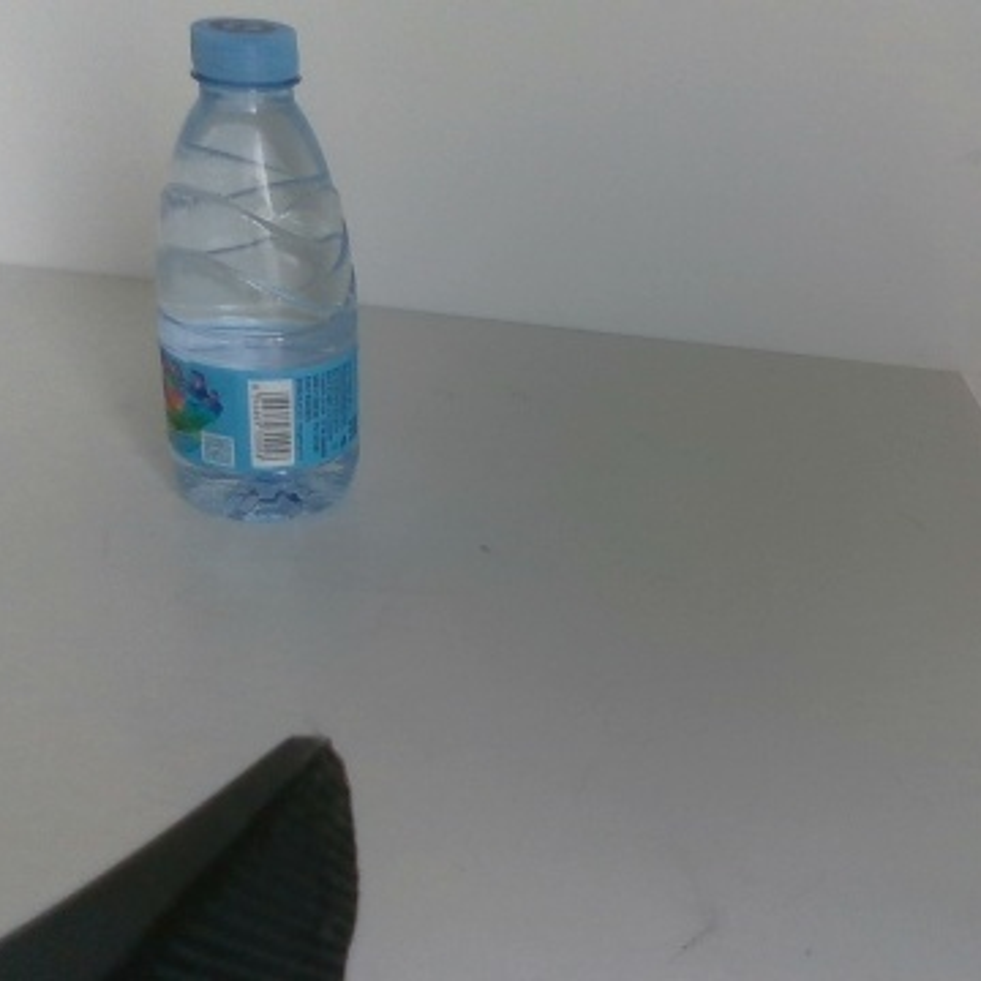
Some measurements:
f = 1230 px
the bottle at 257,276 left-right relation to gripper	left
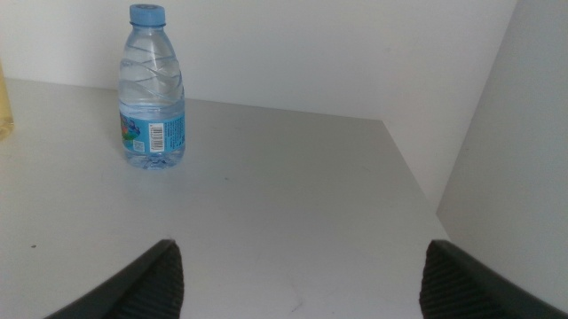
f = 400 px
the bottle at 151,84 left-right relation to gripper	left
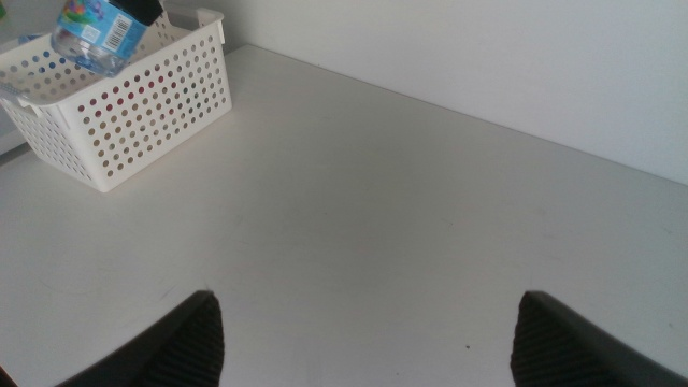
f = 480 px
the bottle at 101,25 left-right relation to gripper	left
